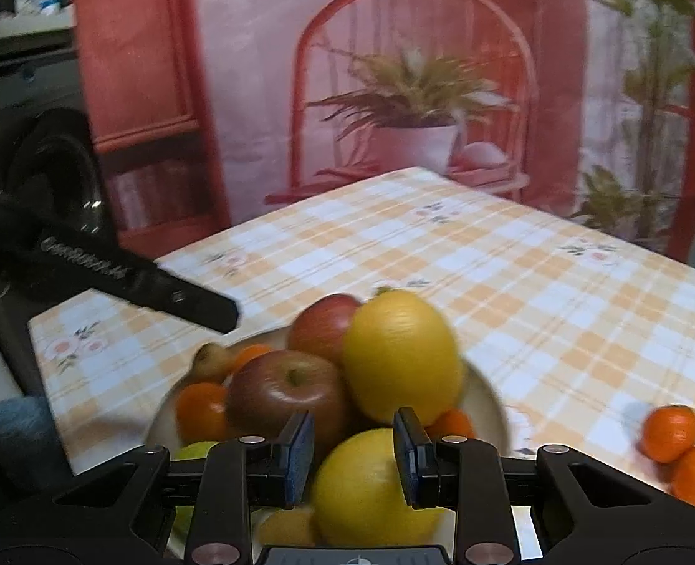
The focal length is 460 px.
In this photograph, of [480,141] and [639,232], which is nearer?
[480,141]

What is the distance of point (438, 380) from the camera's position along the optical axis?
193mm

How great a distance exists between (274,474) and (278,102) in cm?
68.2

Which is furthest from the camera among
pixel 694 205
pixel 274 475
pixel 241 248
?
pixel 694 205

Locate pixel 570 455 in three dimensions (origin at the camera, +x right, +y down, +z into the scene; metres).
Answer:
(0.046, 0.035, 0.083)

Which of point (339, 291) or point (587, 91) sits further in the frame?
point (587, 91)

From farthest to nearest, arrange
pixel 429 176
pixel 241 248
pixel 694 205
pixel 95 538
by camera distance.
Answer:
pixel 694 205 → pixel 429 176 → pixel 241 248 → pixel 95 538

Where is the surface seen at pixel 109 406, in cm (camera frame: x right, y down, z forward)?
(-17.0, 8.6, 29.1)

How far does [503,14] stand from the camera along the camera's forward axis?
64.2 cm

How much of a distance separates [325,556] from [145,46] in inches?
29.20

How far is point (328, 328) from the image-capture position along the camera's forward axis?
9.99 inches

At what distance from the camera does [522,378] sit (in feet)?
0.952

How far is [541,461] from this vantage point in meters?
0.084

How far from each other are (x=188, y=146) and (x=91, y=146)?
54.8 centimetres

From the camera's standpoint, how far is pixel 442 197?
595 millimetres

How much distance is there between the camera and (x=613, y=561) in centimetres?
4.7

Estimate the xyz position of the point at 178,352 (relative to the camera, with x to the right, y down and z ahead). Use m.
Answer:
(-0.131, 0.053, 0.342)

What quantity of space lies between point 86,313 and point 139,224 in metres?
0.370

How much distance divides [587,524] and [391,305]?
6.01 inches

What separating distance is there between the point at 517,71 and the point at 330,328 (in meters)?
0.655

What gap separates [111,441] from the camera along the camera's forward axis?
0.262 meters

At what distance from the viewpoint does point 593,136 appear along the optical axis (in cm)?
76.1
